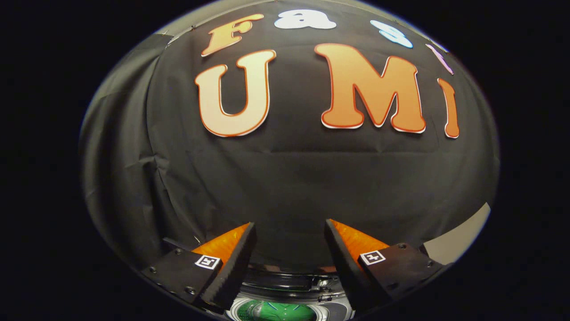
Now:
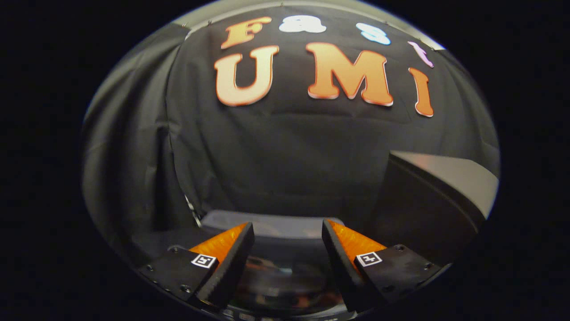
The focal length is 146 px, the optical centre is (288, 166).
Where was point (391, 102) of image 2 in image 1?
[423, 128]
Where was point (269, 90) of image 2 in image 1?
[266, 116]
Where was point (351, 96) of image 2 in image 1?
[378, 123]
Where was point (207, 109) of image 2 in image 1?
[195, 138]
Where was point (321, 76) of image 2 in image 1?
[339, 94]
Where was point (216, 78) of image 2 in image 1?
[199, 98]
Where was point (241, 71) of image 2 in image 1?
[227, 88]
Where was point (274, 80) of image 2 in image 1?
[273, 100]
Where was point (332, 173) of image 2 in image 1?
[347, 215]
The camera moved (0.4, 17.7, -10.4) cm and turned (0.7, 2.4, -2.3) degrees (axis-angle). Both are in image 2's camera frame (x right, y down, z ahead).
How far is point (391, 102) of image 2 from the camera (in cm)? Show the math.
Match in image 1: (423, 128)
Lens distortion: too large to triangulate
Estimated depth: about 42.2 cm
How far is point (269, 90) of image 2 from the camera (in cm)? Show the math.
Match in image 1: (266, 116)
Lens distortion: too large to triangulate
Estimated depth: about 49.0 cm
